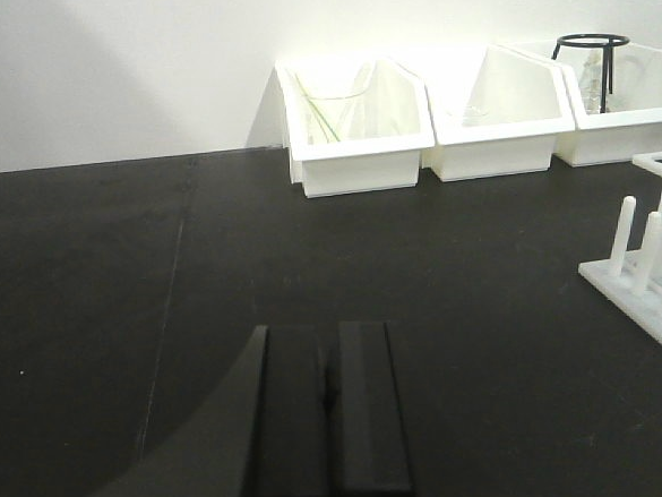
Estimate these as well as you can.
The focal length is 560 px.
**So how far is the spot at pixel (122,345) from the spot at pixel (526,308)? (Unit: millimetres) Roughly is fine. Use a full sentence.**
Taking depth into account, the spot at pixel (122,345) and the spot at pixel (526,308) are 300 millimetres apart.

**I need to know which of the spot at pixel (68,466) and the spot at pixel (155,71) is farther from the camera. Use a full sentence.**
As for the spot at pixel (68,466) and the spot at pixel (155,71), the farther away is the spot at pixel (155,71).

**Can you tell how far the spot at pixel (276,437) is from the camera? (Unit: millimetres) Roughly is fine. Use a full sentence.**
The z-distance from the camera to the spot at pixel (276,437) is 84 millimetres.

